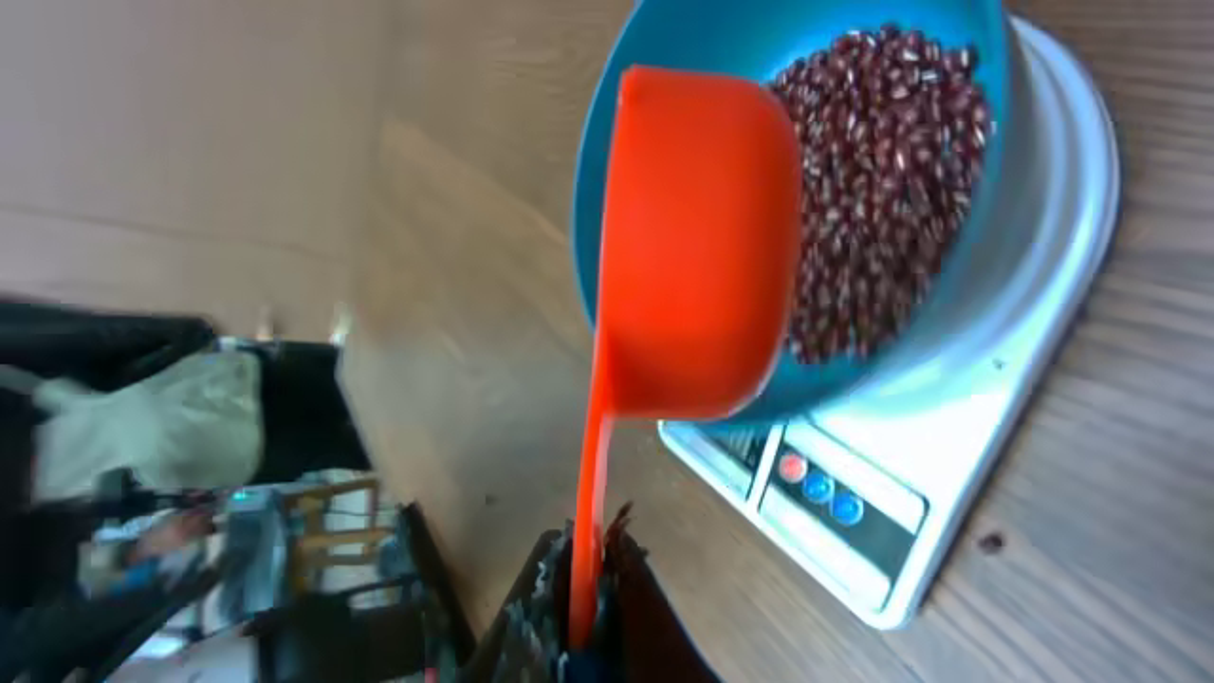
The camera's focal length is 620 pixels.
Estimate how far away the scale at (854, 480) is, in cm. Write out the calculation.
Real size ≈ 19.0 cm
Opposite edges: (771, 537), (1114, 144)
Apparent size = √((1114 - 771)² + (537 - 144)²) = 522 px
Distance from the camera = focal length · real size / apparent size = 620 · 19.0 / 522 = 22.6 cm
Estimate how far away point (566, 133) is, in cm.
46.7
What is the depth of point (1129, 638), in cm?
18.6
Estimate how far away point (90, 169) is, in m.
0.73
